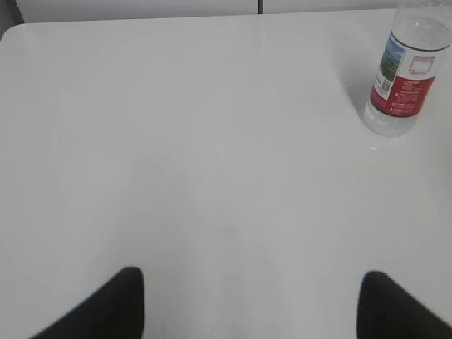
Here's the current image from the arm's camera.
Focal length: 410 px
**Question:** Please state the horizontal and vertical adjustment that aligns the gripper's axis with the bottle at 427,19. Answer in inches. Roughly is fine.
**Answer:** Aligning the claw with the bottle at 427,19 in the end effector's frame takes 6 in to the right and 3 in up.

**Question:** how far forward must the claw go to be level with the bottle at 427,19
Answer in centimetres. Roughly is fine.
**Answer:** Around 31 cm to go.

